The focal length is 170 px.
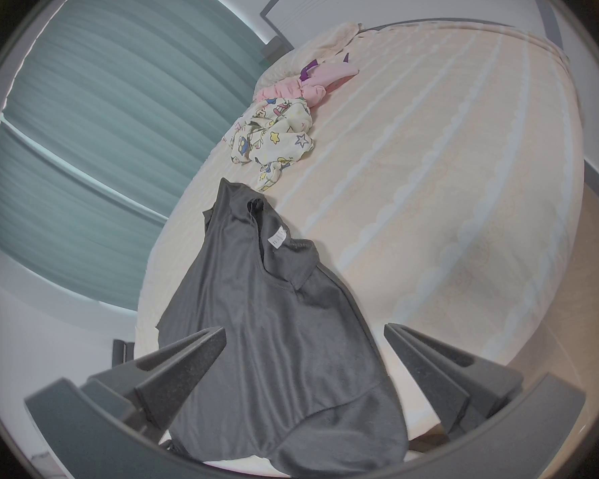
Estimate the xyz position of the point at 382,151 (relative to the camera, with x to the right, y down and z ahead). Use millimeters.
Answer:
(110, -118, 204)

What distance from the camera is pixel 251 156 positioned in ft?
1.303

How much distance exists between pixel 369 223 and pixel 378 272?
5.4 cm

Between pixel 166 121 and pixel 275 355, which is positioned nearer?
pixel 275 355

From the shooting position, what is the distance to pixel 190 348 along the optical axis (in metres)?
0.060

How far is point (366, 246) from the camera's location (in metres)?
0.172

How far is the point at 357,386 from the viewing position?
11.6 centimetres

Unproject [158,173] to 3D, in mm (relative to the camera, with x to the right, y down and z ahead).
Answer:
(-1215, -568, 1197)

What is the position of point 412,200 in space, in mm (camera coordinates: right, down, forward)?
(116, -40, 158)

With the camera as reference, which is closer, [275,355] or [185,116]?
[275,355]

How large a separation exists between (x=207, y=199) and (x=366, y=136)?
55.3 centimetres

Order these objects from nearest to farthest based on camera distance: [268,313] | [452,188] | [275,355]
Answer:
[452,188] → [275,355] → [268,313]

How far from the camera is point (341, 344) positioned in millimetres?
141

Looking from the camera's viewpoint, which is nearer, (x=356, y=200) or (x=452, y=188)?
(x=452, y=188)

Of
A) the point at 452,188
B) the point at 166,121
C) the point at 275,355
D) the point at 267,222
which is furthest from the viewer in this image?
the point at 166,121

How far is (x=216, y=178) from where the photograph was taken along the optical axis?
627 millimetres

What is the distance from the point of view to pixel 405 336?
69 millimetres

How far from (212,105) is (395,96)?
59.39 inches

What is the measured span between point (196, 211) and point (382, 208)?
0.666m

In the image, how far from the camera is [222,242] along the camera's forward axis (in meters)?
0.348

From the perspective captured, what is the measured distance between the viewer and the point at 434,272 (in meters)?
0.123

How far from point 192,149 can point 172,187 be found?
1.265 feet

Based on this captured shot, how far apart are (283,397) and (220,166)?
77.2 centimetres
